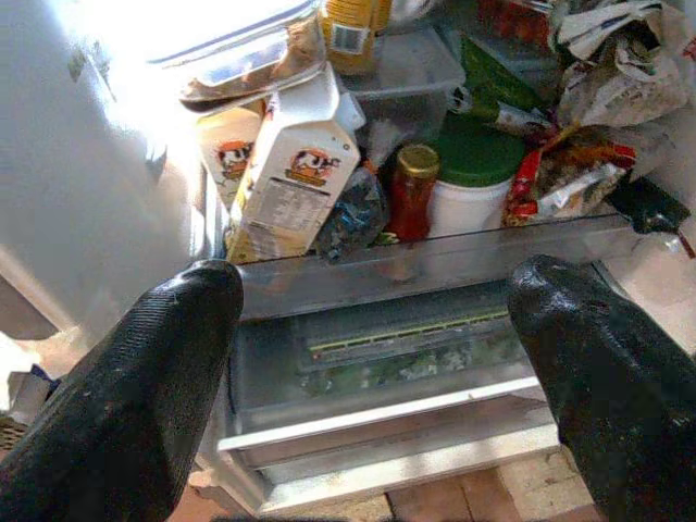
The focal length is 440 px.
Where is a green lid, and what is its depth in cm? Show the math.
Location: (480, 157)
Endpoints: (435, 141), (515, 173)
Apparent size = sqrt((515 - 435)**2 + (173 - 141)**2) = 86 px
Physical size ~ 7.9 cm
Distance = focal length * physical size / apparent size = 440 * 7.9 / 86 = 40.4 cm
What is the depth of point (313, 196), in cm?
36.2
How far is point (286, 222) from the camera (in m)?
0.382
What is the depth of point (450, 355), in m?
0.495
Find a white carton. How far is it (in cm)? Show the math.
Location: (306, 154)
Endpoints: (252, 153), (343, 186)
Apparent size = sqrt((343 - 252)**2 + (186 - 153)**2) = 97 px
Physical size ~ 7.9 cm
Distance = focal length * physical size / apparent size = 440 * 7.9 / 97 = 35.8 cm
